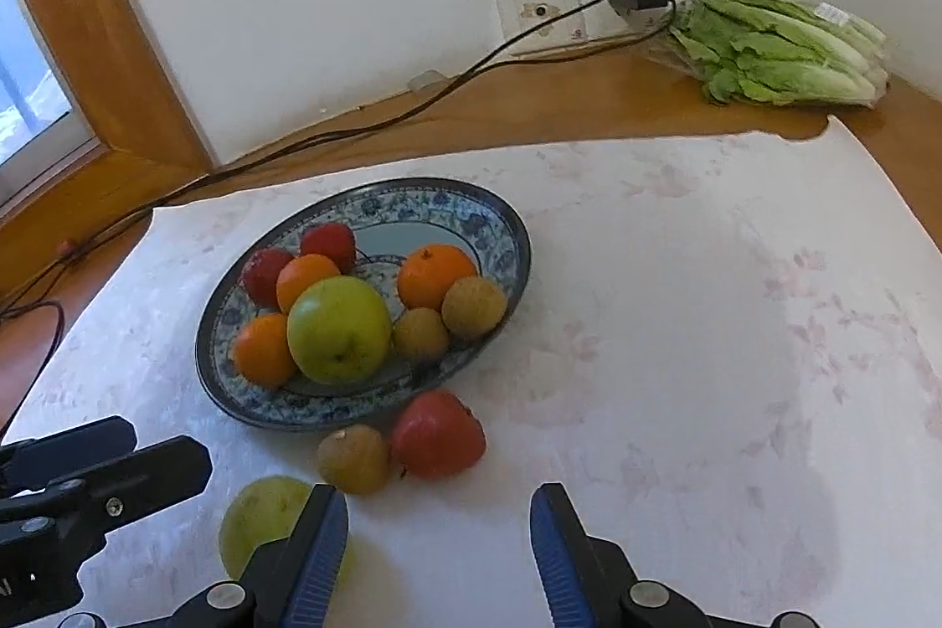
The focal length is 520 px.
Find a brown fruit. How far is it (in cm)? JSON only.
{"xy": [354, 459], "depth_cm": 17.9}
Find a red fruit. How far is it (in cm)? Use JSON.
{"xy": [438, 435], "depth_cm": 17.2}
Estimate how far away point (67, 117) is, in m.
0.462
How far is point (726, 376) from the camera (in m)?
0.181
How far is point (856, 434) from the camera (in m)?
0.146
